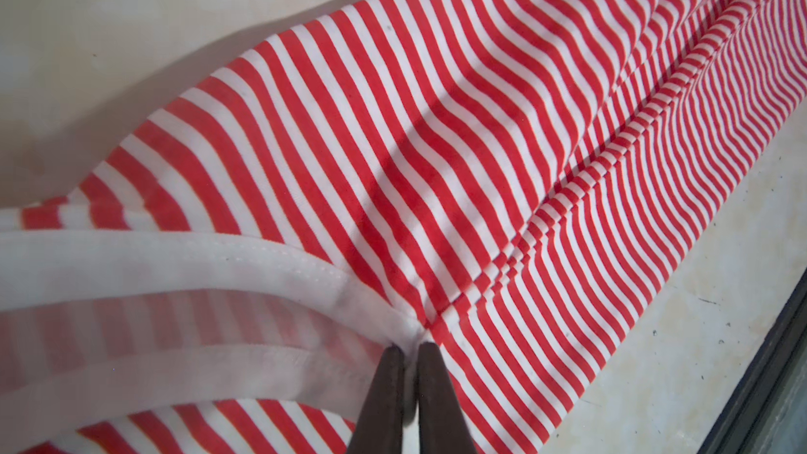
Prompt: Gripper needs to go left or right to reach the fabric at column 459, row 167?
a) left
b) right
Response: b

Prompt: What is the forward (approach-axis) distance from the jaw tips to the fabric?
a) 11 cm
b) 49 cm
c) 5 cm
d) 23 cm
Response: c

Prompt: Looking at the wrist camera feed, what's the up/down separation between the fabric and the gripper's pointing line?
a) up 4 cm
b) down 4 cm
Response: a

